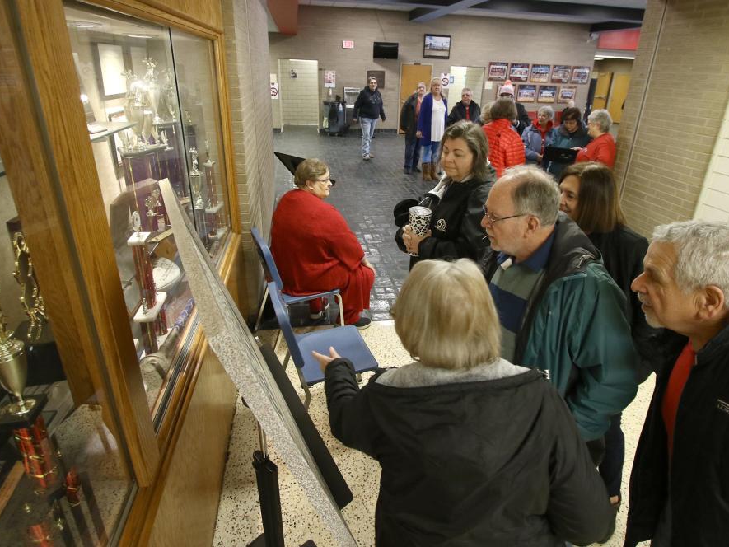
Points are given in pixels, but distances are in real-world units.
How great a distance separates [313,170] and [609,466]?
7.93ft

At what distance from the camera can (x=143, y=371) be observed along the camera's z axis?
1552 mm

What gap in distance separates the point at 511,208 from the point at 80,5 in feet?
4.58

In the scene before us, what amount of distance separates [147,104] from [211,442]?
5.14 ft

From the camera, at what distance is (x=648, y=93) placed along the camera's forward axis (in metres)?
4.91

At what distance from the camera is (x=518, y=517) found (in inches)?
42.3

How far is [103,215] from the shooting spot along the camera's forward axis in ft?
3.48

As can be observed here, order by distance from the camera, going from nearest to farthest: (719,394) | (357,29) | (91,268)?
(91,268), (719,394), (357,29)

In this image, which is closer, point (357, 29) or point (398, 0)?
point (398, 0)

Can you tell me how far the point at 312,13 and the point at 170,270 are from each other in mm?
12948

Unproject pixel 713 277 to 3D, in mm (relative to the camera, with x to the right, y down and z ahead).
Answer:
(872, 9, 1161)

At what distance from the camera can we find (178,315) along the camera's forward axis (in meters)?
2.06

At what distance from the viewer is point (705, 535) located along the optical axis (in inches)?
49.0

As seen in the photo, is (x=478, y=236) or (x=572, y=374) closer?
(x=572, y=374)

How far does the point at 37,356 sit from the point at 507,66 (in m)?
15.7

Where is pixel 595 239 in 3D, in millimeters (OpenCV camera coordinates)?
(1018, -151, 2043)

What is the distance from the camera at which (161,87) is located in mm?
2222

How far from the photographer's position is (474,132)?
2.35 meters

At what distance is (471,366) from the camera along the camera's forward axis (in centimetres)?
101

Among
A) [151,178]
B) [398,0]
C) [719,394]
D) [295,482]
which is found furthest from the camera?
[398,0]

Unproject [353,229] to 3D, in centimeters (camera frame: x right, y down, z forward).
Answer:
(-14, -56, 585)

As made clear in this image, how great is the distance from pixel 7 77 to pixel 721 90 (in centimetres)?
522

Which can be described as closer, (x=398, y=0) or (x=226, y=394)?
(x=226, y=394)
